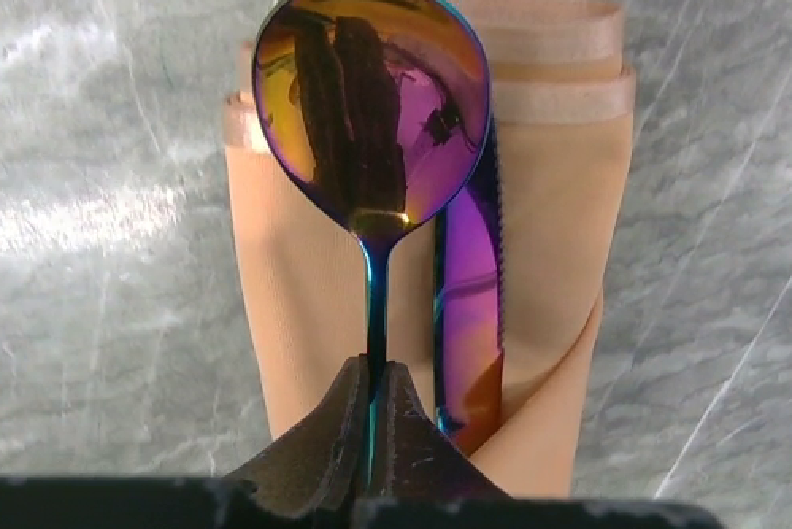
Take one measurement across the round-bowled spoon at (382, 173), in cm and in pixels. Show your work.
Physical span ≈ 3.5 cm
Edge pixels: (312, 202), (486, 132)
Span in pixels = √((486 − 312)² + (202 − 132)²) = 188 px
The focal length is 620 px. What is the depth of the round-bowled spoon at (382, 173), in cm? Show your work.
Depth = focal length × physical span / span in pixels = 620 × 3.5 / 188 = 11.5 cm
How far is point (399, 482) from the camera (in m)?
0.08
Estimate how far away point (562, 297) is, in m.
0.16
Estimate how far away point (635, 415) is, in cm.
20.6
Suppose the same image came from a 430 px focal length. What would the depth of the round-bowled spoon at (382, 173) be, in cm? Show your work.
Depth = focal length × physical span / span in pixels = 430 × 3.5 / 188 = 8.0 cm
